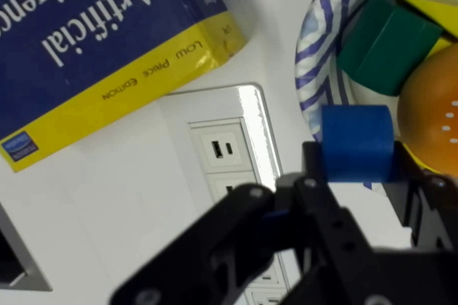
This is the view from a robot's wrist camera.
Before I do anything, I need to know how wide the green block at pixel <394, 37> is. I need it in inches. 1.4 in
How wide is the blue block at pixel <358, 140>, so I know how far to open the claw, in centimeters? 3.0 cm
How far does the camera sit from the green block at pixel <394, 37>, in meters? 0.174 m
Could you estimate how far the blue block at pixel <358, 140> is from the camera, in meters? 0.154 m
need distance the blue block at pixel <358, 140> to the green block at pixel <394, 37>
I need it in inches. 2.2 in
